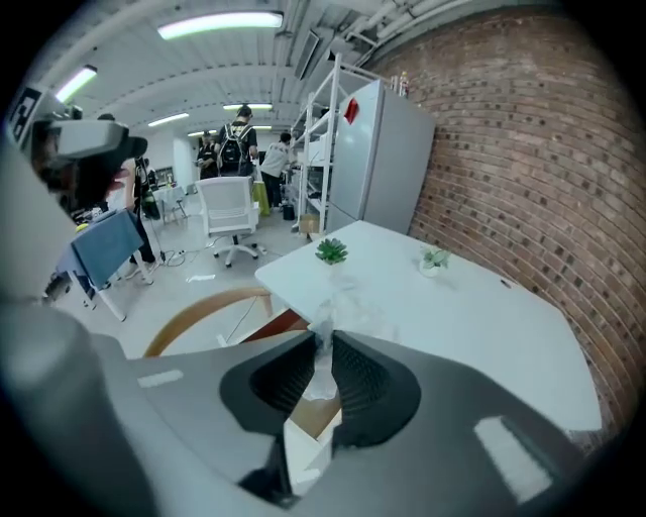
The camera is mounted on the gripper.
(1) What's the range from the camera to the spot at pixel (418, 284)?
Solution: The depth is 35.0 centimetres.
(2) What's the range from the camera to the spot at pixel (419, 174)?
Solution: The depth is 88.2 centimetres.
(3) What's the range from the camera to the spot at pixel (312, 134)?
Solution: The depth is 166.7 centimetres.
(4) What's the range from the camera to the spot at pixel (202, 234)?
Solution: The depth is 188.6 centimetres.
